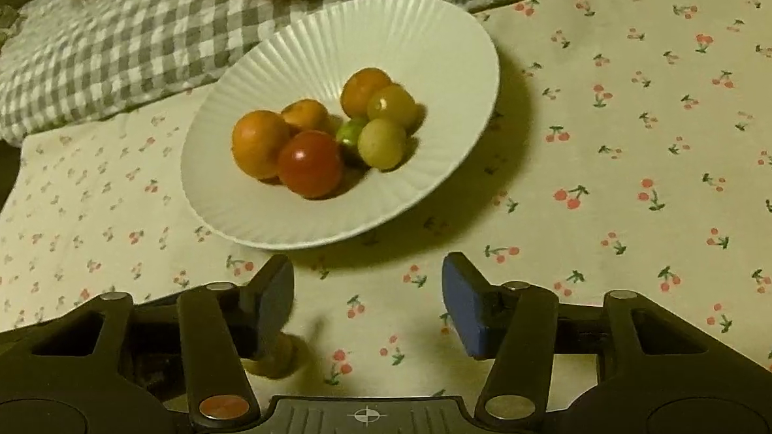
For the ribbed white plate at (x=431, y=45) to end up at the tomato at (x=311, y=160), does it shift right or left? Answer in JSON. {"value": "left"}
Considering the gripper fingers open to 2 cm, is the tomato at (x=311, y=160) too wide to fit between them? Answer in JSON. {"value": true}
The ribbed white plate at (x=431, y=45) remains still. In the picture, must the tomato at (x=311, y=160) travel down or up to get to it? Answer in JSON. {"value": "up"}
